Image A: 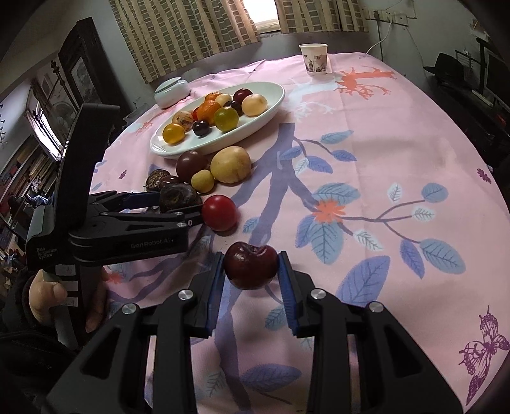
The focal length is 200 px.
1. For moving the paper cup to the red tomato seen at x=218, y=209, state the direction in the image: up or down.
down
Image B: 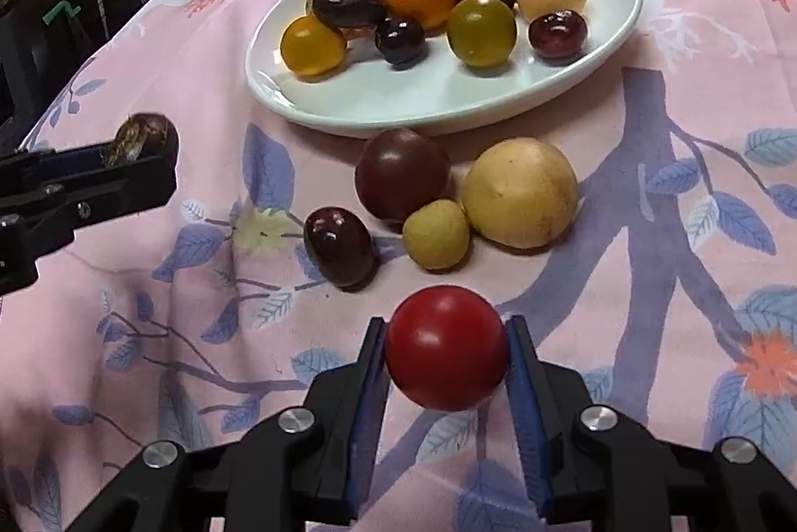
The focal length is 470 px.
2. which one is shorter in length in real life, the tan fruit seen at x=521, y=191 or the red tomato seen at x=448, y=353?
red tomato
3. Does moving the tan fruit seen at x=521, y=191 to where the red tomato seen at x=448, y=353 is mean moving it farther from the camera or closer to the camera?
closer
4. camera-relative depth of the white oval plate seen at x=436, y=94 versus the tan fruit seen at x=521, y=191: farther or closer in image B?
farther
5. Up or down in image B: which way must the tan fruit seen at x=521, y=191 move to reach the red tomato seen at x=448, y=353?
down
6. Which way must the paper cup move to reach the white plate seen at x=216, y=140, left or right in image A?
left
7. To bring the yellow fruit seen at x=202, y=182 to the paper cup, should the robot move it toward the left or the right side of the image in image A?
right
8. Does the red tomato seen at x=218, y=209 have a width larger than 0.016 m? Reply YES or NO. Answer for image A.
YES
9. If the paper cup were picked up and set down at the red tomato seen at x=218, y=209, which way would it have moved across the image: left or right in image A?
left
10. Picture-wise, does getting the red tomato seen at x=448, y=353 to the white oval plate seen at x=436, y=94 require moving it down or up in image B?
up
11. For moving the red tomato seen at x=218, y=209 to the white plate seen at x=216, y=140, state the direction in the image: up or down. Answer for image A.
up
